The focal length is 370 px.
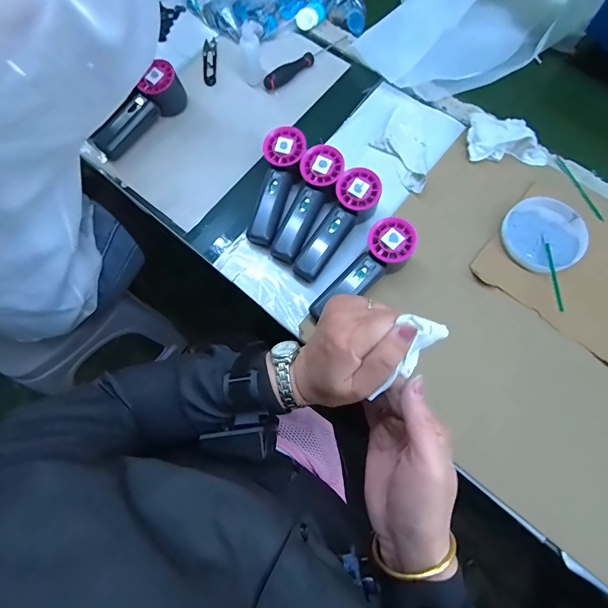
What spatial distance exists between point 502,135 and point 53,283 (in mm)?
684

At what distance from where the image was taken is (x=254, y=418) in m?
0.341

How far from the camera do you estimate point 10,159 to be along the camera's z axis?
433 mm

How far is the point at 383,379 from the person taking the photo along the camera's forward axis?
28.1 cm

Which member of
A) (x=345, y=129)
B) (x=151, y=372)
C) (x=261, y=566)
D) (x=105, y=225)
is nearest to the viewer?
(x=261, y=566)

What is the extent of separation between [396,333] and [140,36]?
0.438 meters

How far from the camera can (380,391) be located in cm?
28.6

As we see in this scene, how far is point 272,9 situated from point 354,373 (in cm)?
62.2

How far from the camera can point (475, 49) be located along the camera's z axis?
0.581 metres

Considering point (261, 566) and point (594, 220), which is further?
point (594, 220)

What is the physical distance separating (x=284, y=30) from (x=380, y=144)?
276 mm

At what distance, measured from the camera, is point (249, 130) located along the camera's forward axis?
1.825ft

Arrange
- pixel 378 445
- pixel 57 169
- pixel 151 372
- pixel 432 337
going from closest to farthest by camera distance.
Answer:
pixel 432 337
pixel 378 445
pixel 151 372
pixel 57 169

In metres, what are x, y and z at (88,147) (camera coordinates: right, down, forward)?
(-0.327, -0.238, 0.559)

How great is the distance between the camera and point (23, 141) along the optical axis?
1.405 ft

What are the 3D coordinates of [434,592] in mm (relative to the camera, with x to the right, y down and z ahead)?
(95, 210, 267)

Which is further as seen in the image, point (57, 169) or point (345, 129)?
point (345, 129)

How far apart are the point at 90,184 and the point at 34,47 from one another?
33.9 cm

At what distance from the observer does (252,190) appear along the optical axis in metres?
0.526

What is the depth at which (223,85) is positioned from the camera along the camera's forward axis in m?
0.585

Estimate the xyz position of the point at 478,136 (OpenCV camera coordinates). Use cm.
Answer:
(24.2, -23.2, 51.0)

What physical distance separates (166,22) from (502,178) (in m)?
0.604

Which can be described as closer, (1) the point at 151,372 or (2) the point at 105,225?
(1) the point at 151,372
